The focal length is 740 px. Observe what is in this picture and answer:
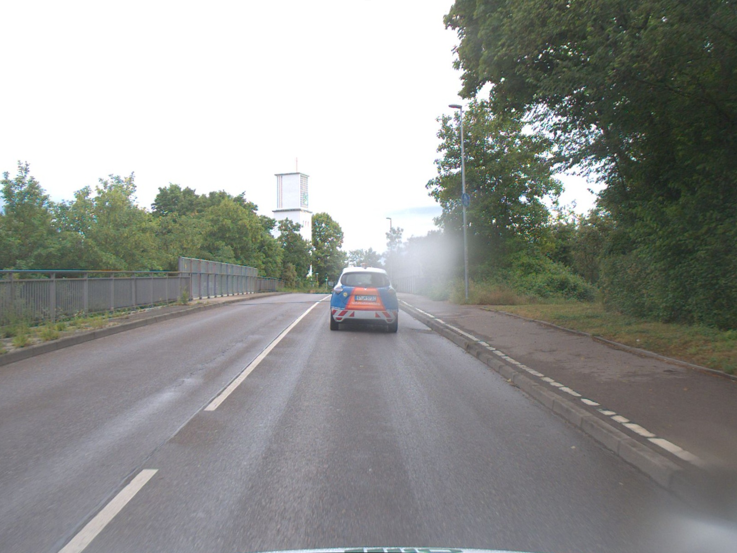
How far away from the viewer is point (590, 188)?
20.3m

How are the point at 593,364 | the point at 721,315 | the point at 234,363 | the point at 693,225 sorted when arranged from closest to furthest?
the point at 593,364, the point at 234,363, the point at 721,315, the point at 693,225

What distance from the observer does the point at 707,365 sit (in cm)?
997

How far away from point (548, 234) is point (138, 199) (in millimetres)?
29928

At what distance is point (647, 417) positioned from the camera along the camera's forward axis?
702cm

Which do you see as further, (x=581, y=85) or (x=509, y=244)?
(x=509, y=244)

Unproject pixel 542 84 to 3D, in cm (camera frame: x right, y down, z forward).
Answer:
(289, -303, 1234)

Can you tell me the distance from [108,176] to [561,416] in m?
50.5

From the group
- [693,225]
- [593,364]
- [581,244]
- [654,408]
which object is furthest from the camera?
[581,244]

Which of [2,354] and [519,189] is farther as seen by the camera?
[519,189]

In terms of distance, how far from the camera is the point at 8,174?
44.7m

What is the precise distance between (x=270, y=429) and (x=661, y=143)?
1114cm

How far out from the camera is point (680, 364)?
1048 centimetres

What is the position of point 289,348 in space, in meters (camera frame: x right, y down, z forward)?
(-1.49, 1.29, 13.95)

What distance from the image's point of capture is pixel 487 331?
16.9 meters

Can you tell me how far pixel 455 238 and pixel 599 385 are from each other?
104 feet

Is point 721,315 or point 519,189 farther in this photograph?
point 519,189

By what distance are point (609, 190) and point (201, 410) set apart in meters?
14.8

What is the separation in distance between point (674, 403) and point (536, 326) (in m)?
9.65

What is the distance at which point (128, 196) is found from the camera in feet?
166

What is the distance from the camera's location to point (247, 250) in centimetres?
6516

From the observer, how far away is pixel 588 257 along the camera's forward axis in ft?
154

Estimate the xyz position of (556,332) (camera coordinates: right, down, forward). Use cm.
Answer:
(400, 114, 1586)
